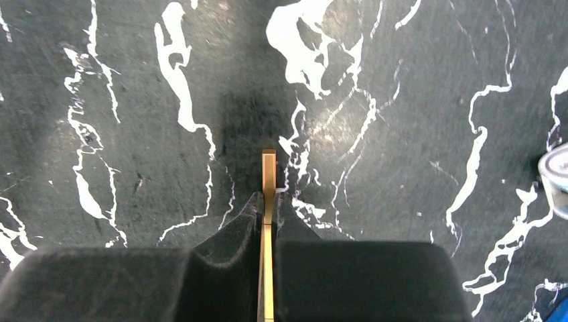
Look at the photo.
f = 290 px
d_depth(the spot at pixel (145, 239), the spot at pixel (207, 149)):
2.2 cm
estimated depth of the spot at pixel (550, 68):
12.9 cm
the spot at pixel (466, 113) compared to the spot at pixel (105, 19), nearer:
the spot at pixel (105, 19)
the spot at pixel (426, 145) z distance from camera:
14.3 cm
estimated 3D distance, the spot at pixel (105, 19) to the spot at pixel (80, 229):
10.9 cm
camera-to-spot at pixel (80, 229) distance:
15.6 cm
